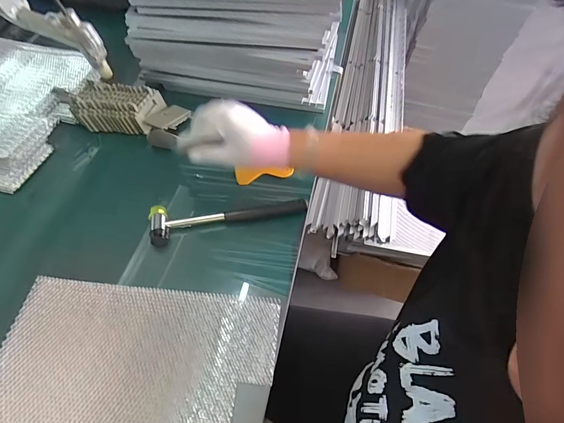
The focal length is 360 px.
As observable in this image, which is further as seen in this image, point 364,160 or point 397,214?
point 397,214

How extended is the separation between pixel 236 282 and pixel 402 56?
953 mm

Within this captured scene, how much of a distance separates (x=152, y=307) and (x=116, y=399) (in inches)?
4.36

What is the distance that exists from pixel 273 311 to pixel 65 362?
0.261 m

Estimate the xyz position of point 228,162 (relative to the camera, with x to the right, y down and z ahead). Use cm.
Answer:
(-7.8, -7.1, 51.6)

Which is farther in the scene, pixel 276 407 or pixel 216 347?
pixel 276 407

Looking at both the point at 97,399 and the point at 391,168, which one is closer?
the point at 97,399

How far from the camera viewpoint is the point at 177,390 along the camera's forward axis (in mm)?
422

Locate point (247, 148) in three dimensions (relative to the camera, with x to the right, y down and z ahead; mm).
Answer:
(-49, -90, 505)

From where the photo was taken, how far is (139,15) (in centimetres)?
59.6

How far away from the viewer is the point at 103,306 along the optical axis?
1.560 ft

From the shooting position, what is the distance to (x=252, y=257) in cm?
113.5

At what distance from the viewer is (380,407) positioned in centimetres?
31.1

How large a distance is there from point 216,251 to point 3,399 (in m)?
0.741

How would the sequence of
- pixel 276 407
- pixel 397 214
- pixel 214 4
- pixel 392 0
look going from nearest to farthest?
pixel 214 4 → pixel 276 407 → pixel 397 214 → pixel 392 0

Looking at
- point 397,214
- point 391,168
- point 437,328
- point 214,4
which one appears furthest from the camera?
point 397,214

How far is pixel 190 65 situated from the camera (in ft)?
2.188

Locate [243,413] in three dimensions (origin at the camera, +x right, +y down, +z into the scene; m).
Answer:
(-0.065, 0.339, 0.598)

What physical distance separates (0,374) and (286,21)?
62.7 centimetres

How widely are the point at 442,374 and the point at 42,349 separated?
455 mm

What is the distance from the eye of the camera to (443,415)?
0.277 metres

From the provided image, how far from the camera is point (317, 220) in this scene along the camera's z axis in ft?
2.487

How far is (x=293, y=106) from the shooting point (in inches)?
28.02
